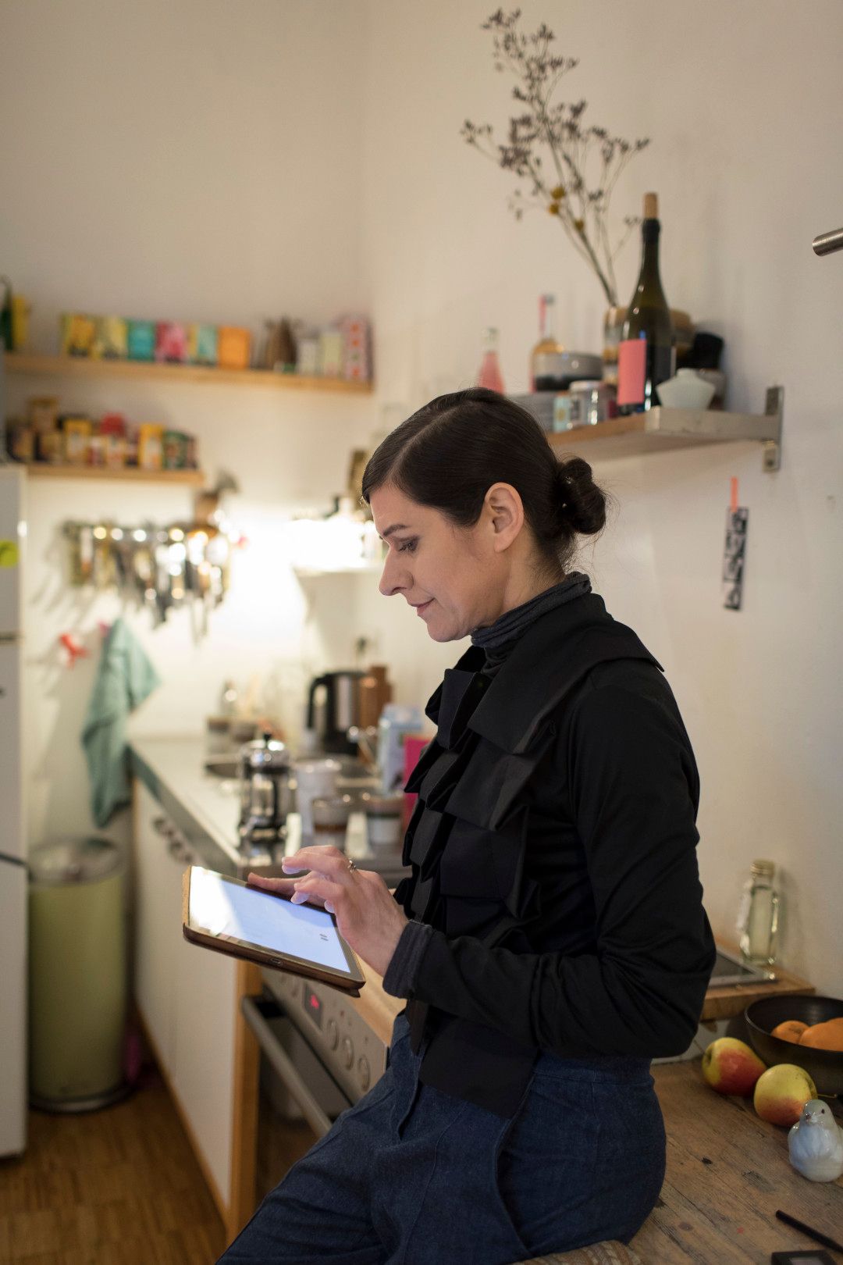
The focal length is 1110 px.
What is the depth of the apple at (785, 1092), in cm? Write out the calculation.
Opposite edges: (802, 1068), (761, 1119)
Physical size ≈ 8.0 cm
Apparent size = sqrt((802 - 761)^2 + (1119 - 1068)^2) = 65 px
Depth = focal length * physical size / apparent size = 1110 * 8.0 / 65 = 136.6 cm
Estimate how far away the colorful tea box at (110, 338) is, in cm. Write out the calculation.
Opposite edges: (110, 317), (110, 359)
Physical size ≈ 12.9 cm
Apparent size = 359 - 317 = 42 px
Depth = focal length * physical size / apparent size = 1110 * 12.9 / 42 = 340.9 cm
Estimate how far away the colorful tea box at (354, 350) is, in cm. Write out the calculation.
Opposite edges: (356, 316), (358, 383)
Physical size ≈ 22.2 cm
Apparent size = sqrt((358 - 356)^2 + (383 - 316)^2) = 67 px
Depth = focal length * physical size / apparent size = 1110 * 22.2 / 67 = 367.8 cm
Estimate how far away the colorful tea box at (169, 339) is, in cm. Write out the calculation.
Opposite edges: (171, 321), (171, 363)
Physical size ≈ 12.9 cm
Apparent size = 363 - 321 = 42 px
Depth = focal length * physical size / apparent size = 1110 * 12.9 / 42 = 340.9 cm
